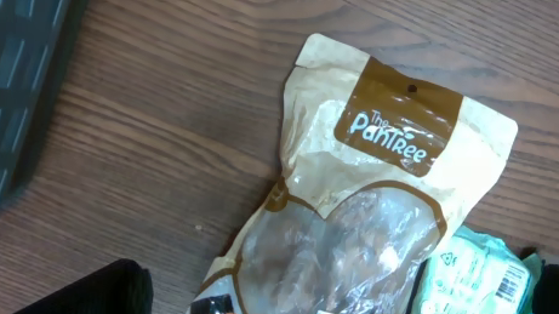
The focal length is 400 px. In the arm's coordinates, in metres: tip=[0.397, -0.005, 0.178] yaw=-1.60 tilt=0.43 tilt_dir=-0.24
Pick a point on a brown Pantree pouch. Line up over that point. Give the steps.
Brown Pantree pouch: at (397, 147)
Going straight down, the gripper lands at: (312, 190)
Error right in the picture ~ 0.054 m
Error up in the picture ~ 0.026 m
Picture right, in the arm's axes = (cos(yaw), sin(yaw)) = (cos(-1.60), sin(-1.60)) = (-0.029, -1.000)
Picture up, in the arm's axes = (-sin(yaw), cos(yaw)) = (1.000, -0.029)
Move = error right * picture right + error up * picture up = 0.054 * (-0.029, -1.000) + 0.026 * (1.000, -0.029) = (0.024, -0.055) m
Target = tip + move = (0.397, -0.005) + (0.024, -0.055) = (0.421, -0.060) m
Distance to move = sqrt(0.024**2 + (-0.055)**2) = 0.060 m
Lined up to begin with (within 0.02 m)? 0.060 >= 0.02, so no
